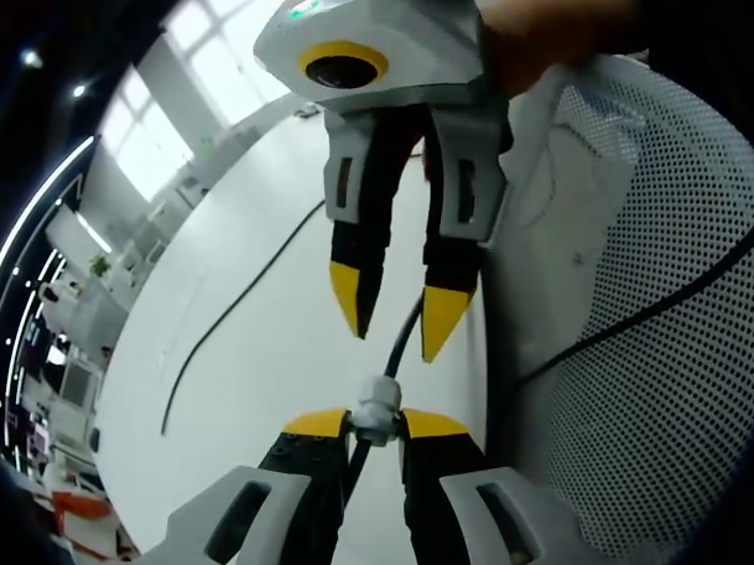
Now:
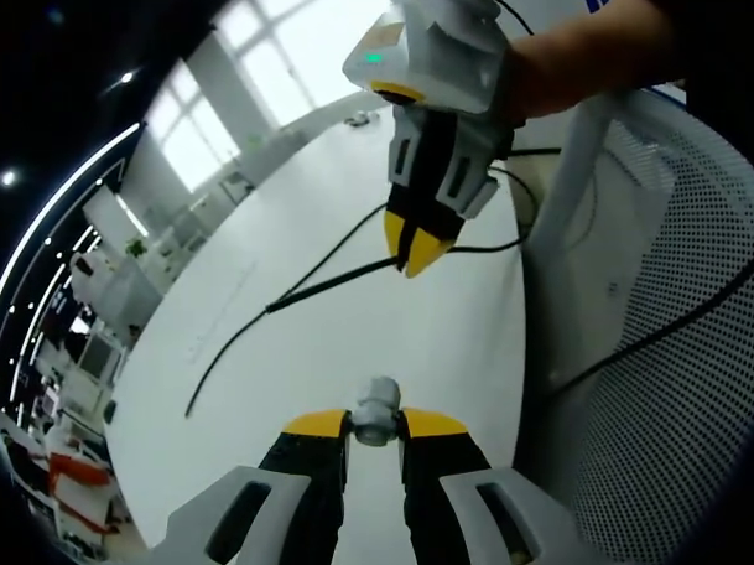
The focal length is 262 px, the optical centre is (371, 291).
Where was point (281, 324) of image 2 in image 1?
[238, 328]
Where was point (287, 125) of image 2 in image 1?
[238, 123]
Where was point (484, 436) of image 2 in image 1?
hidden
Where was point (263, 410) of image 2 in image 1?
[230, 420]
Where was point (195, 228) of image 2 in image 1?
[155, 238]
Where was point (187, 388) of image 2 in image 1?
[159, 405]
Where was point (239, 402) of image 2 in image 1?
[208, 413]
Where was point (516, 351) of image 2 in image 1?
[477, 334]
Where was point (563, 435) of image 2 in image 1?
[537, 419]
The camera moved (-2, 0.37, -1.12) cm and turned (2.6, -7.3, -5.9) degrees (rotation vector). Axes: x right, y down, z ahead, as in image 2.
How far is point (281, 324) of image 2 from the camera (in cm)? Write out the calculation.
Same point in image 1: (238, 328)
Lens distortion: too large to triangulate
Depth: about 39.8 cm
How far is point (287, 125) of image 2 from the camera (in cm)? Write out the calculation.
Same point in image 1: (238, 123)
Lens distortion: too large to triangulate
Depth: about 222.5 cm
